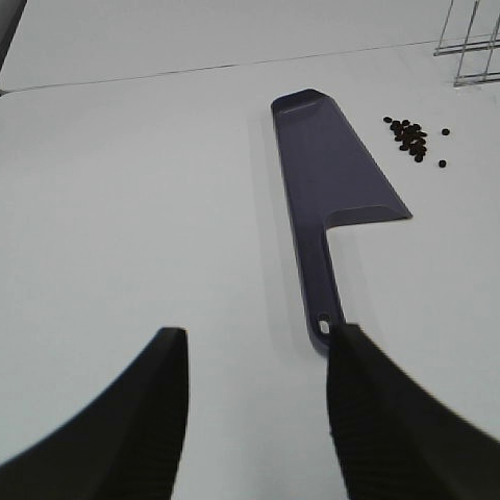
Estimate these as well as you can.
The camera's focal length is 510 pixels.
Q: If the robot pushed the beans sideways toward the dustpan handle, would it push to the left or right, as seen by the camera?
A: left
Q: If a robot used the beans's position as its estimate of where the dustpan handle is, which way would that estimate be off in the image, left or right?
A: right
